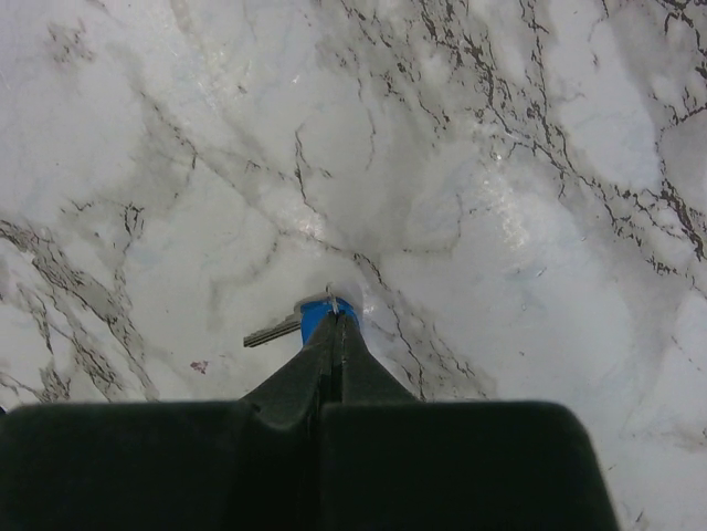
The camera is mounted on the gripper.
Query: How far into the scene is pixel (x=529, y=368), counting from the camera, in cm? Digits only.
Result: 17.8
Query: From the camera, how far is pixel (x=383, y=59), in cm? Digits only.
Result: 13.8
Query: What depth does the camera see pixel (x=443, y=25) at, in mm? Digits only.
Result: 133
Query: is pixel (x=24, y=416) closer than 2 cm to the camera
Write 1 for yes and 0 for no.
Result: 0
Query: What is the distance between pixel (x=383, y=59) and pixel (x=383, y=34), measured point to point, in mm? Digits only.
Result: 7
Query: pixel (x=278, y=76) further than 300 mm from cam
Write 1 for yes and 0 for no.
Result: 0
